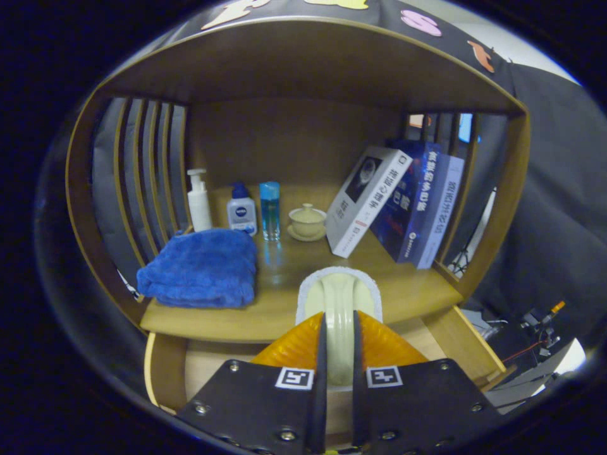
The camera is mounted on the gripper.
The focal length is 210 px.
What is the depth value of the pale brush at [339, 300]? Reply in plain English.
As far as I can tell, the pale brush at [339, 300] is 14.3 cm from the camera.

Give me the range from the camera to the open drawer at [461, 341]. Reply in plain English.
In this image, the depth of the open drawer at [461, 341] is roughly 22.0 cm.

distance from camera to point [374, 88]? Reply in plain English.
Seen from the camera, point [374, 88] lies at a depth of 26.9 cm.

Distance of point [444, 170] relative to point [291, 177]? Reply in plain English.
A straight line from point [291, 177] to point [444, 170] would be 33.6 cm long.

Could you estimate how far point [203, 273] is from the camera? Reply in plain English.
Point [203, 273] has a depth from the camera of 25.0 cm.

Given point [478, 139] and point [291, 177], return the one farther from the camera. Reply in plain English.
Given point [478, 139] and point [291, 177], the farther one from the lens is point [291, 177].

Need depth of point [421, 97] from the camera. Reply in plain English.
The z-distance from the camera to point [421, 97] is 24.7 cm.

Need the closer of point [226, 153] and point [444, 170] to the camera. Reply in plain English.
Checking point [226, 153] against point [444, 170], the one with less depth is point [444, 170].

